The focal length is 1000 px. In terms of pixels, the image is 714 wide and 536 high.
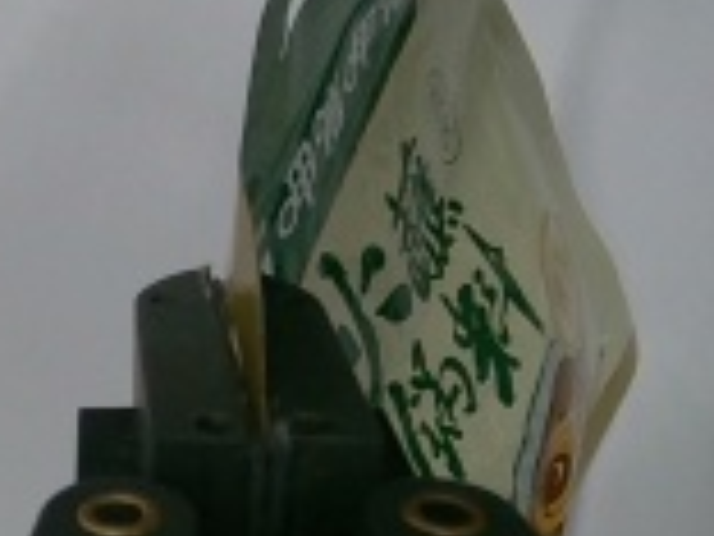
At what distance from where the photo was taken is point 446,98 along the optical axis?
140mm

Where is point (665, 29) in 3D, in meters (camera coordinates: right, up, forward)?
(0.081, 0.065, 0.300)

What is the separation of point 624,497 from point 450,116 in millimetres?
139

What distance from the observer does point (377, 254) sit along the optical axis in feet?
0.43

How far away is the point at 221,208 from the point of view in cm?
27.9

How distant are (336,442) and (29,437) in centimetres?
19.2

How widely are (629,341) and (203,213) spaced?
11.3 centimetres

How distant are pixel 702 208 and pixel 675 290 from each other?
2.4 cm

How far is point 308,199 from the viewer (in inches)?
4.92

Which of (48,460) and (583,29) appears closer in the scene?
(48,460)

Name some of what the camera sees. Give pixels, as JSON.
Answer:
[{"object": "green top band", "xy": [336, 66]}]

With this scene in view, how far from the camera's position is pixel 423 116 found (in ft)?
0.45

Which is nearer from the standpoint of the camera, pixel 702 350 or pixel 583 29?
pixel 702 350

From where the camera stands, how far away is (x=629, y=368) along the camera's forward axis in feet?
0.85

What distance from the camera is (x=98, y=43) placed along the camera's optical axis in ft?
0.99

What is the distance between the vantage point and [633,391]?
0.26 meters

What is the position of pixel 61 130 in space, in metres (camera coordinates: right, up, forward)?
(-0.088, 0.042, 0.290)
